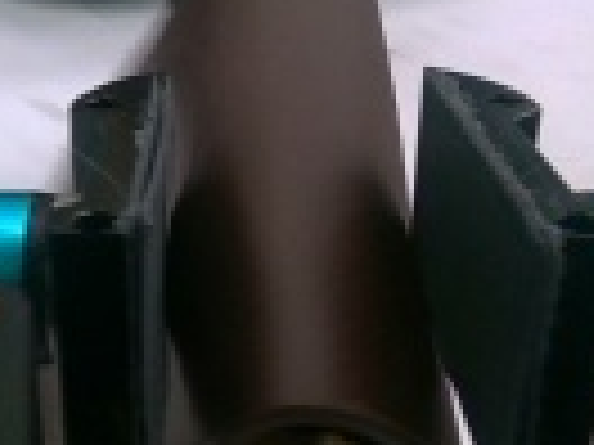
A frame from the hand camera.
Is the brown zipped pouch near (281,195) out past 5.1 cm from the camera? Yes.
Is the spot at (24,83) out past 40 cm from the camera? No.
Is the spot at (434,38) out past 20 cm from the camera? Yes.
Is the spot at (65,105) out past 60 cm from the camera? No.
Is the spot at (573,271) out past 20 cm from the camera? No.
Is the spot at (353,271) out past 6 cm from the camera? Yes.
